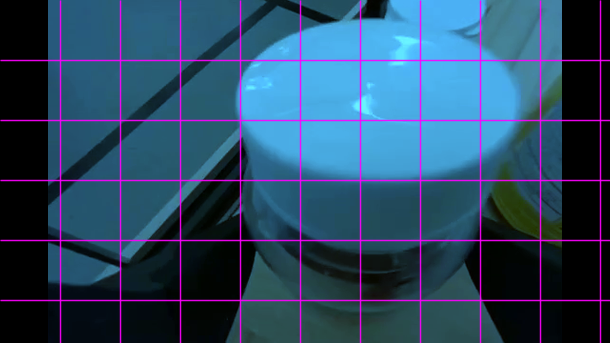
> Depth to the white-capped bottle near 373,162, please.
0.055 meters, roughly.
